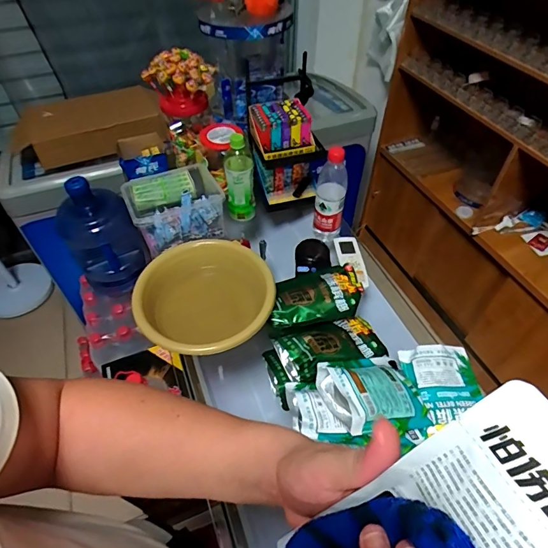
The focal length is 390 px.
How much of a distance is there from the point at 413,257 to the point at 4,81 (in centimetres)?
185.2

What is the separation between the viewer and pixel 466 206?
1.462 m

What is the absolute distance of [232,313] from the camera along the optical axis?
2.950 feet

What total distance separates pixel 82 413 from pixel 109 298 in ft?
3.054

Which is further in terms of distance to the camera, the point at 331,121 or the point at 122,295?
the point at 331,121

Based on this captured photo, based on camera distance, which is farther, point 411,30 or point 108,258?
point 411,30

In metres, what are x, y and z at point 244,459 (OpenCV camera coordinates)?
(-0.023, 0.143, 0.303)

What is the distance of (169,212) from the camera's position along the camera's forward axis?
865 millimetres

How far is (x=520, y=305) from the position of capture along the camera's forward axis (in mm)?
1288

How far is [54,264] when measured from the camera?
4.186 ft

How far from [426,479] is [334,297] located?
55.9 cm

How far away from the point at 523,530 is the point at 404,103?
178.4 centimetres

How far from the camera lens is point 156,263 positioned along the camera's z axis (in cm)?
76.5

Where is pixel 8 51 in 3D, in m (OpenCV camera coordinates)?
(-0.944, -0.790, 1.397)

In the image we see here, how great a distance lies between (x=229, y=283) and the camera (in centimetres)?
85.7

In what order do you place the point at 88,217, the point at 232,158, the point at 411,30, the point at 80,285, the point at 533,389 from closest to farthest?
the point at 533,389
the point at 232,158
the point at 88,217
the point at 80,285
the point at 411,30

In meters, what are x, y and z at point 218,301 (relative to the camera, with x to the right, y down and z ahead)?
(-0.123, 0.060, 0.875)

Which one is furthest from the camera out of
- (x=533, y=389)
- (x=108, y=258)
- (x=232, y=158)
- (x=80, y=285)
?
(x=80, y=285)

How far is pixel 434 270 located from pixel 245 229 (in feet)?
3.286

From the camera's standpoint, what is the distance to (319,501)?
23.7 cm

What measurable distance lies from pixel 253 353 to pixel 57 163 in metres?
0.793

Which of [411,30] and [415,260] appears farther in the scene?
[415,260]

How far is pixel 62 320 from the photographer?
191.4 cm
